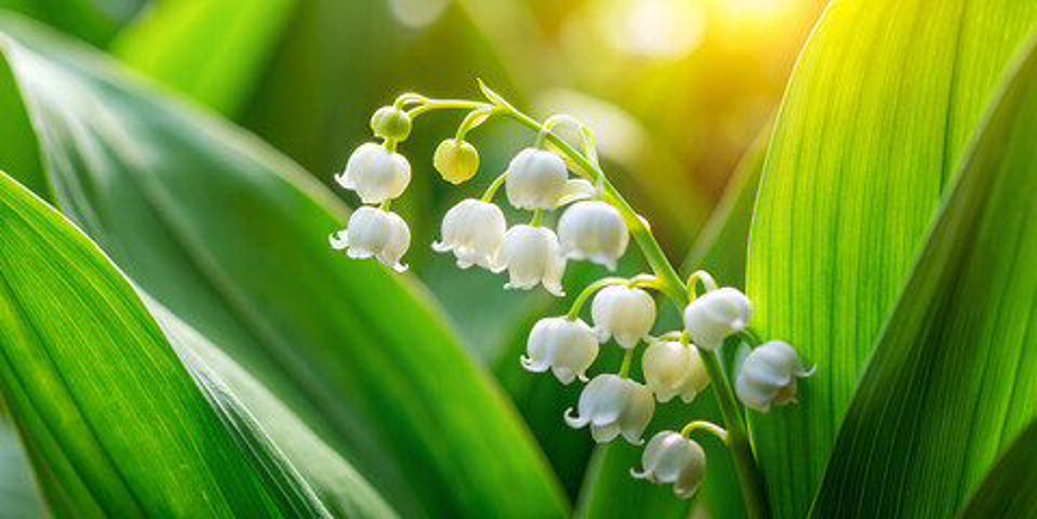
(1) camera to the drooping flower bell seen at <614, 409> distance pls
A) 553 millimeters
B) 281 millimeters
C) 1089 millimeters
D) 143 millimeters
Solution: D
(2) need distance the green stem seen at <625, 210> to the arching flower stem seen at <605, 284>
Use mm. No need to be exact.
Solution: 7 millimeters
(3) Determine the length of the flower cluster.
A) 106 millimeters
B) 168 millimeters
C) 42 millimeters
D) 67 millimeters
Solution: C
